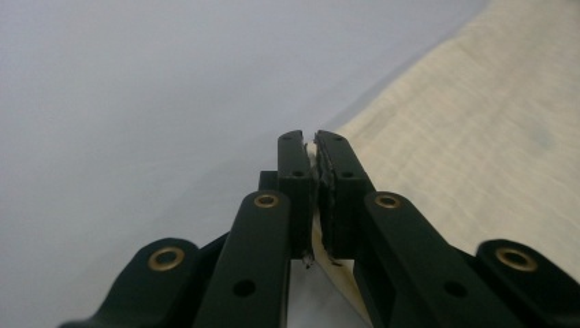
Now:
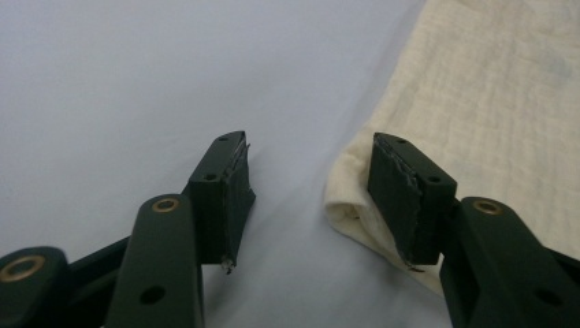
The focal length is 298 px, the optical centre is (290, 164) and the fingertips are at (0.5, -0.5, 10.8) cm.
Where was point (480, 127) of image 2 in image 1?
[441, 164]
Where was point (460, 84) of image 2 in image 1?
[437, 122]
